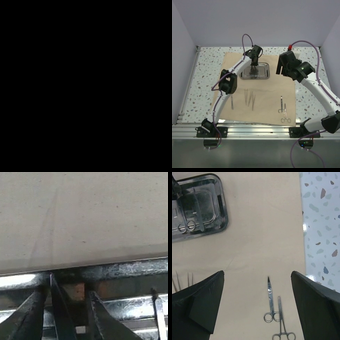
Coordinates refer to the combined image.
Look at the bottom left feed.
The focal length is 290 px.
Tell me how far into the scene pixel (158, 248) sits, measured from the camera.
roughly 5.6 inches
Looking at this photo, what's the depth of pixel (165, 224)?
roughly 5.5 inches
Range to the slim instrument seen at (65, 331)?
roughly 5.8 inches
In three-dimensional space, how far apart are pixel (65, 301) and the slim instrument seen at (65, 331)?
roughly 0.6 inches
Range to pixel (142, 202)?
roughly 5.4 inches
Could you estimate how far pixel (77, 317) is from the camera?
roughly 5.7 inches
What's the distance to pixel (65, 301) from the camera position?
roughly 5.7 inches
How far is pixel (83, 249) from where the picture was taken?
roughly 5.6 inches
